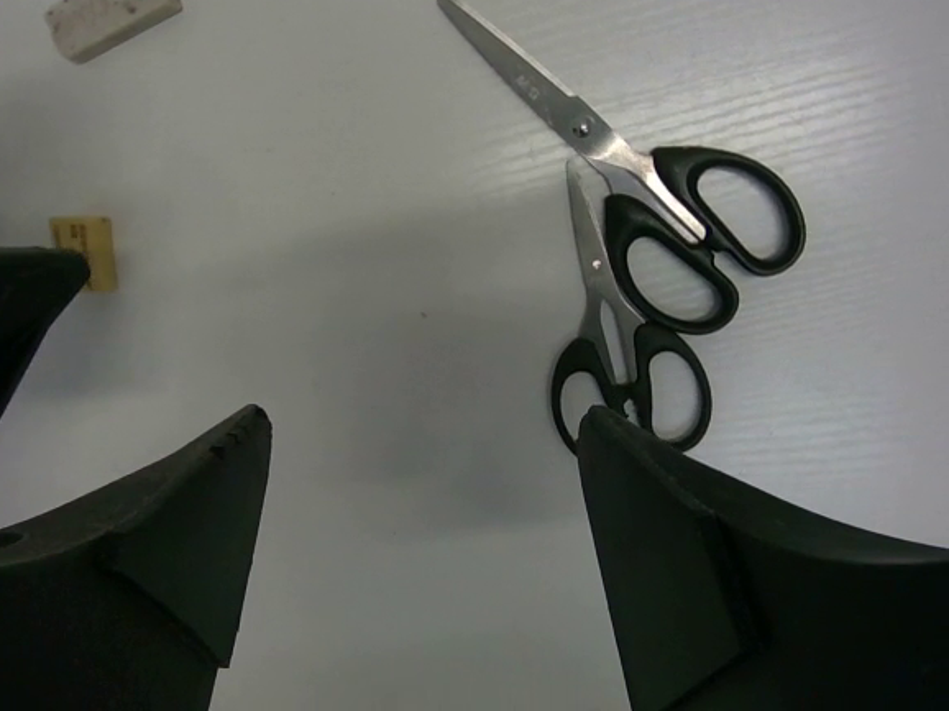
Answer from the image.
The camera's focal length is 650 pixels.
Input: If a wiper moved rightward across the whole photo, which would it pass later, the black-handled scissors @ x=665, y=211 or the tan eraser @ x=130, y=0?
A: the tan eraser B: the black-handled scissors
Output: B
Input: Which side of the frame, right or left, holds the black-handled scissors?
A: right B: left
Output: A
Input: Cutting away the image from the top down, is the black-handled scissors gone before the tan eraser?
A: yes B: no
Output: B
Input: In the camera image, which side of the tan eraser, right or left, is the one farther from the gripper?
A: left B: right
Output: A
Input: A graduated filter darkens the photo progressively toward its top edge. Which of the black-handled scissors or the tan eraser gets darkened more?
A: the tan eraser B: the black-handled scissors
Output: A
